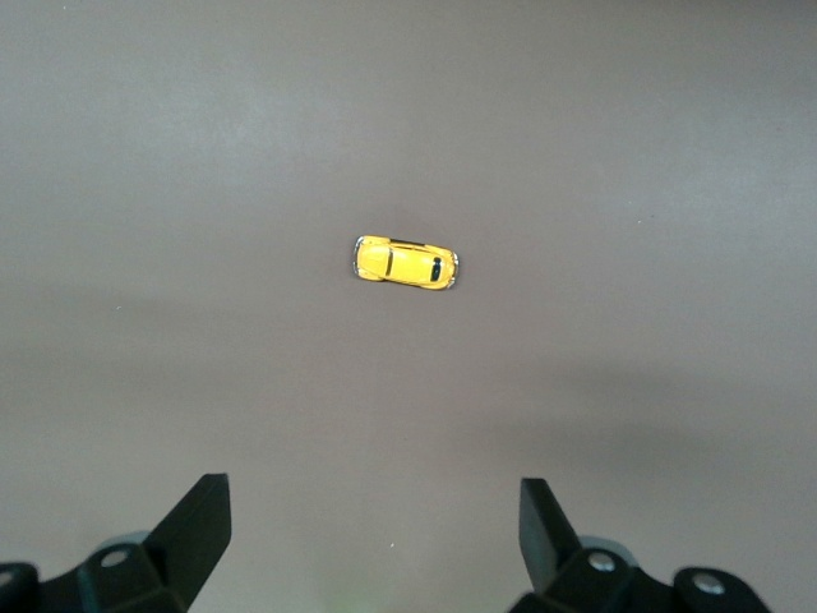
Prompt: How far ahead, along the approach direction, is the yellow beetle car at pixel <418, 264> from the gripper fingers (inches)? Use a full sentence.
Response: The fingertips would draw even with the yellow beetle car at pixel <418, 264> after a forward move of 14.4 inches.

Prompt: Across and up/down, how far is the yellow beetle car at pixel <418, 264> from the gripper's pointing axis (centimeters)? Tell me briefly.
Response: Move 2.1 centimeters right and 6.4 centimeters up.

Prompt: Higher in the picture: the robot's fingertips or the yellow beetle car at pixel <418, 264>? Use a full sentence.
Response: The yellow beetle car at pixel <418, 264> is higher in the picture.

